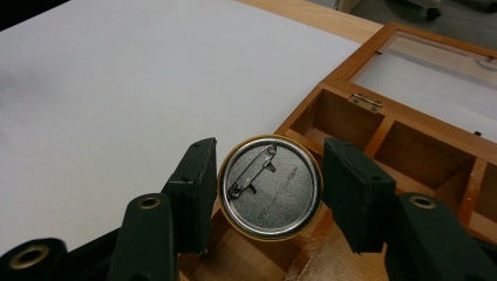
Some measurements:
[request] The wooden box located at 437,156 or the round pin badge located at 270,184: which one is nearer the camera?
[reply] round pin badge
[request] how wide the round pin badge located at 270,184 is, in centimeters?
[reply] 3.5
